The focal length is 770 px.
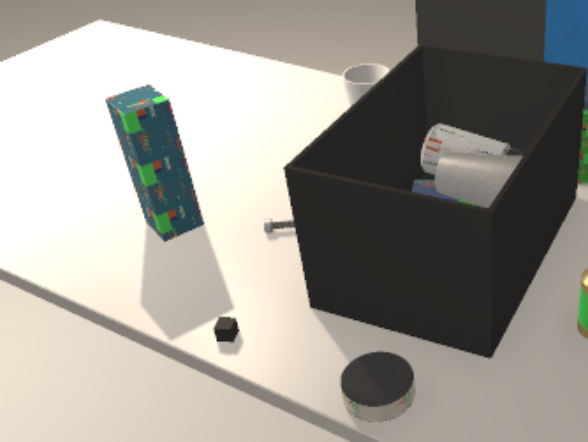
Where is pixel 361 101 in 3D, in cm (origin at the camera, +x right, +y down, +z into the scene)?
(9.1, -16.0, 104.2)

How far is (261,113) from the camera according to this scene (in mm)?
1538

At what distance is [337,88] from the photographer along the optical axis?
5.205 feet

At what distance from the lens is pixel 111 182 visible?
4.583 feet

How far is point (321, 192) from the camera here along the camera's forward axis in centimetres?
91.8

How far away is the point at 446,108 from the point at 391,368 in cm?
48.8

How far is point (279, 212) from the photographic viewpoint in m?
1.251

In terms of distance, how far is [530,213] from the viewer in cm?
93.8

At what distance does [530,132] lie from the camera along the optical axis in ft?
3.746

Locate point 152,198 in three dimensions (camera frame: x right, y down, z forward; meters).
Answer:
(-0.200, -0.032, 1.185)

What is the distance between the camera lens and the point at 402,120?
116.1 centimetres

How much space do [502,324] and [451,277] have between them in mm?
113

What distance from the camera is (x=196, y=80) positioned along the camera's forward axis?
169.9 centimetres

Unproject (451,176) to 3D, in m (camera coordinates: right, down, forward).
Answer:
(0.204, -0.059, 0.998)
